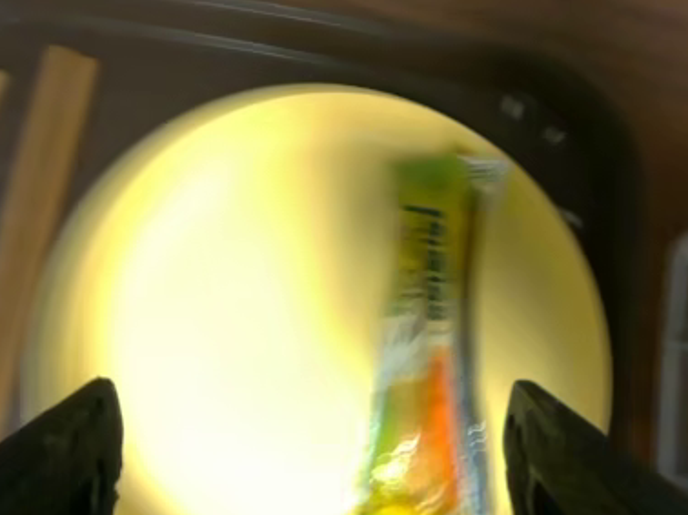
L/R offset from the fingertips to the round glossy yellow plate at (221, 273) (centimeters; positive means right)	-3.2
